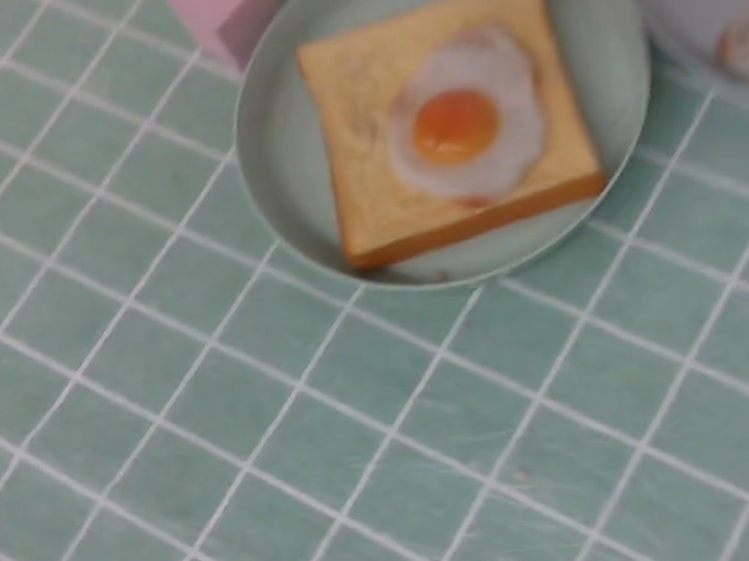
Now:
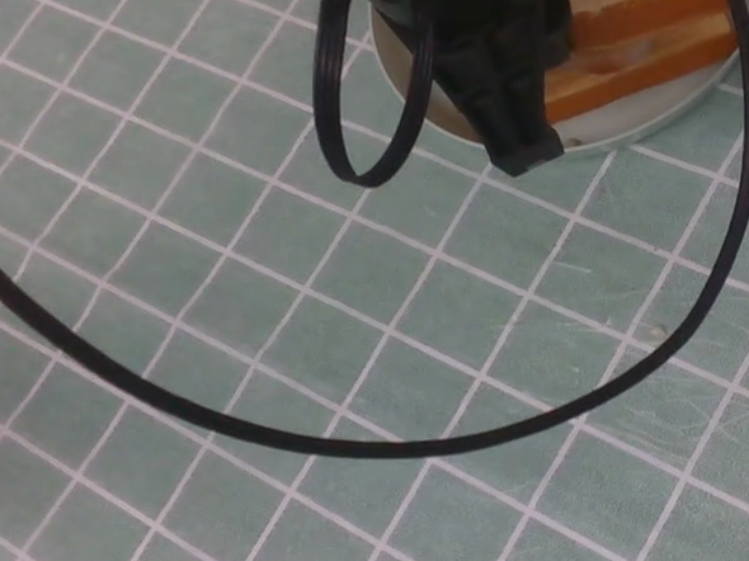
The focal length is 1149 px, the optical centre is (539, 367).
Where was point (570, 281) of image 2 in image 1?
[434, 418]
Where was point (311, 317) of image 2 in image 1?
[164, 450]
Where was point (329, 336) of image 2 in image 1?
[182, 471]
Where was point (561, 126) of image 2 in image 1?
[433, 256]
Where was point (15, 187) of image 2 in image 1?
out of view
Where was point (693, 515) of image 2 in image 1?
out of view
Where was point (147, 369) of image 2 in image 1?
out of view
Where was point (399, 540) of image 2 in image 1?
out of view
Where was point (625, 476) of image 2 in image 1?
out of view
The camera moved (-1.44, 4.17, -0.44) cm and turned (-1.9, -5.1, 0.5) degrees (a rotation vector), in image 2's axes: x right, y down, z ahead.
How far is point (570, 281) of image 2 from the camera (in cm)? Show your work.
In image 1: (434, 418)
Lens distortion: small
Corrected for the turn = (434, 418) rotated by (1.9, 5.1, -0.5) degrees = (537, 380)
Disparity in y = 380 - 281 = 99 px
Pixels from centre = 380 - 367 = 13 px
Depth = (focal length * move down - pixels from centre * move ahead) / disparity = (1149 * 4.17 - 13 * (-0.44)) / 99 = (4791.33 - (-5.72)) / 99 = 4797.05 / 99 = 48.5 cm
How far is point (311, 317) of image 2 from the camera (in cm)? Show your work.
In image 1: (164, 450)
Lens distortion: small
Corrected for the turn = (164, 450) rotated by (1.9, 5.1, -0.5) degrees = (275, 413)
Disparity in y = 413 - 317 = 96 px
Pixels from centre = 413 - 367 = 46 px
Depth = (focal length * move down - pixels from centre * move ahead) / disparity = (1149 * 4.17 - 46 * (-0.44)) / 96 = (4791.33 - (-20.24)) / 96 = 4811.57 / 96 = 50.1 cm
